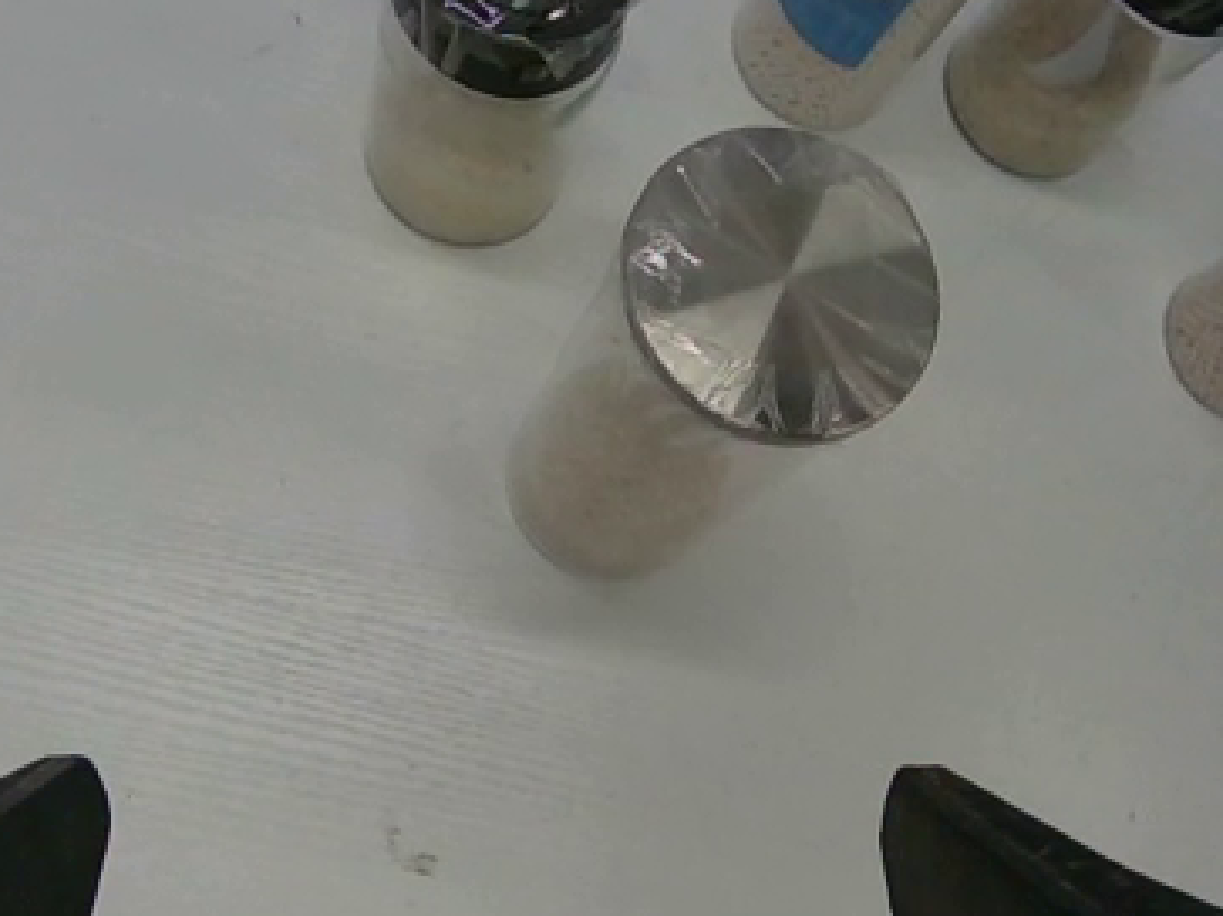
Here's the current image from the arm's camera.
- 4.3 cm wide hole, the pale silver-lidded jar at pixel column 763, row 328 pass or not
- no
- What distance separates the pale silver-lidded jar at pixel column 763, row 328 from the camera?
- 25.9 cm
